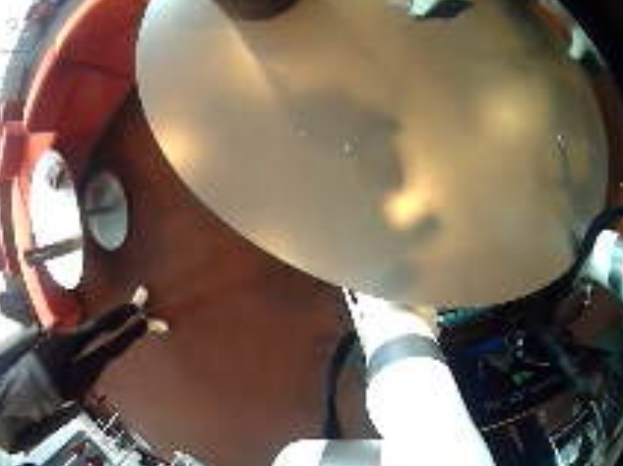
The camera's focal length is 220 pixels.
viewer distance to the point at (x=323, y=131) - 249 millimetres
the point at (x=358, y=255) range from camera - 267 millimetres
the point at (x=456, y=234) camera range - 245 millimetres
